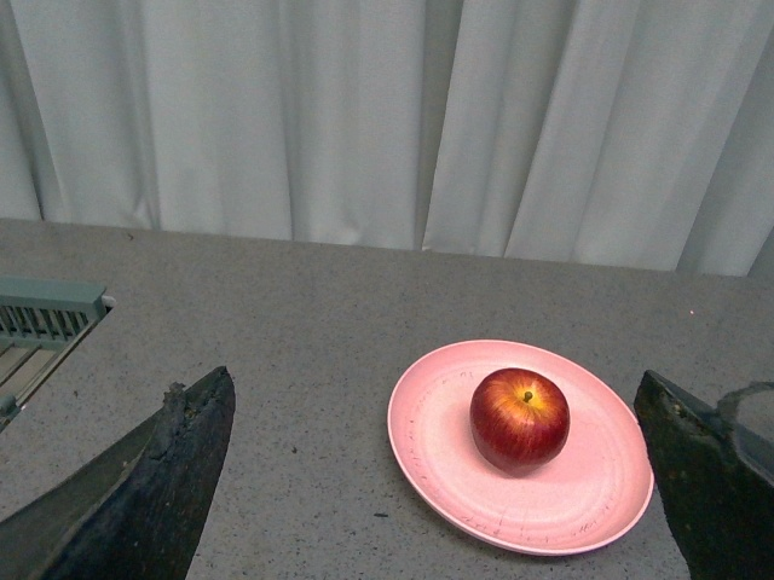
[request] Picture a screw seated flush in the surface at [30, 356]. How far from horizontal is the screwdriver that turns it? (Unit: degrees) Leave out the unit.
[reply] 82
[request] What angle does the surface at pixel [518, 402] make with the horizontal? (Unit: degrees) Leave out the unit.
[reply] 12
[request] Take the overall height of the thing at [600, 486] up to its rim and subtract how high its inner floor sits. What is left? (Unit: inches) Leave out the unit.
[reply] 0.8
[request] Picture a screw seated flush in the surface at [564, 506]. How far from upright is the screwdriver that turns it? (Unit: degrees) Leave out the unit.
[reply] 3
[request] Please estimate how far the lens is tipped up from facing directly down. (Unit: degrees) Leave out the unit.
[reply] 57
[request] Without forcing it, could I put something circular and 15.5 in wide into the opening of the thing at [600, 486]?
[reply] No
